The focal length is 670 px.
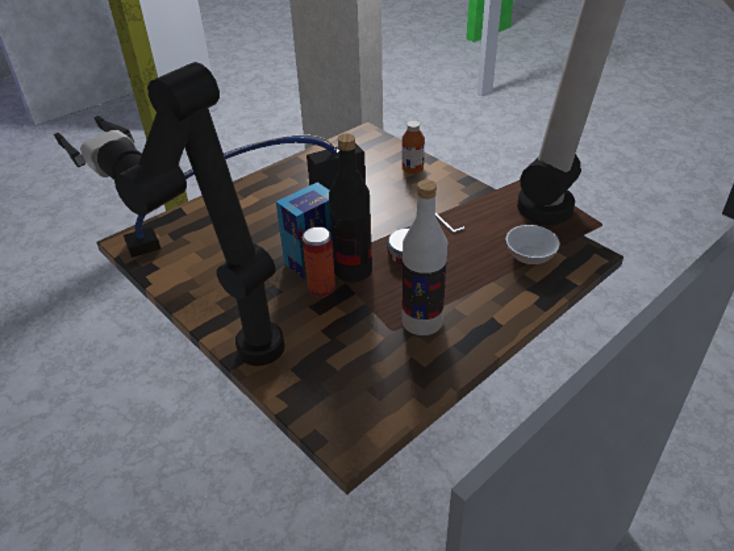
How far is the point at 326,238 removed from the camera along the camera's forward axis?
1222mm

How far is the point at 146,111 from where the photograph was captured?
97.97 inches

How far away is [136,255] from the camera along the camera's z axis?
140.9cm

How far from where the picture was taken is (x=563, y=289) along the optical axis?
1.295 metres

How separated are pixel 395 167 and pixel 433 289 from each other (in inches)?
23.00

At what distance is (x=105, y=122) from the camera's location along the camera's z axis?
1.132m

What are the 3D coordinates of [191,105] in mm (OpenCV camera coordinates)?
(-230, -223, 898)

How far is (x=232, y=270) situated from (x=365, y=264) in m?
0.340

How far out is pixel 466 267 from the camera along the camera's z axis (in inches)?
53.33

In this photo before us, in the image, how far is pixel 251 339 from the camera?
3.784ft

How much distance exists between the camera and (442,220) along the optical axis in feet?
4.825

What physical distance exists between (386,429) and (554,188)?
65.1 centimetres

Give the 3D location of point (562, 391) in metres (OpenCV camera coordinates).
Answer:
(0.240, 0.143, 0.809)

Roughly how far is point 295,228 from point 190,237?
307mm

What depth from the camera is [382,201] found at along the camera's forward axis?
153.9 centimetres

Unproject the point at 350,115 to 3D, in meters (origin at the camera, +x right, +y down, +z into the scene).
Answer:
(-0.065, -0.646, 2.698)
